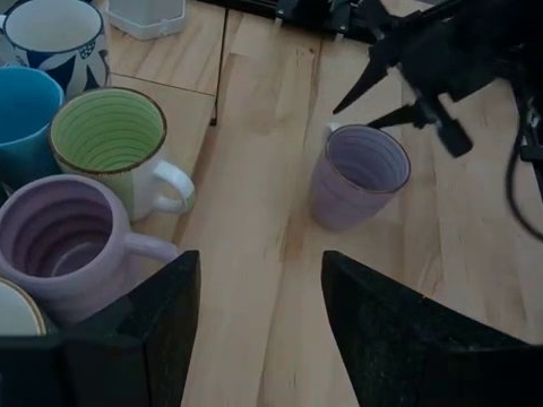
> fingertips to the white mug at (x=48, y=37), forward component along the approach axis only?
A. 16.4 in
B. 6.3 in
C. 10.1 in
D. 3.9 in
C
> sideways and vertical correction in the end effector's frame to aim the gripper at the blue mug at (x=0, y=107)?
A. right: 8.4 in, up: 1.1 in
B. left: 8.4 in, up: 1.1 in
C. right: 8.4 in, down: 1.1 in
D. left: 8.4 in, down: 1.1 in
B
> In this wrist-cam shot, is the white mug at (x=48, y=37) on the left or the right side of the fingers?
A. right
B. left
B
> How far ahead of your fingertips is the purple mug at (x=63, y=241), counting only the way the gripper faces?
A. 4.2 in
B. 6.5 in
B
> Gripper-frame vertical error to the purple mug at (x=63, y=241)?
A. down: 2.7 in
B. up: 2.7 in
A
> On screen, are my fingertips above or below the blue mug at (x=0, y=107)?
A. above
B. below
B
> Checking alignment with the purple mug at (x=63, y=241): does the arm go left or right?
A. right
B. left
B
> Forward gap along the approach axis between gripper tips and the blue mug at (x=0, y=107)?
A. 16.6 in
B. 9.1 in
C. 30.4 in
B
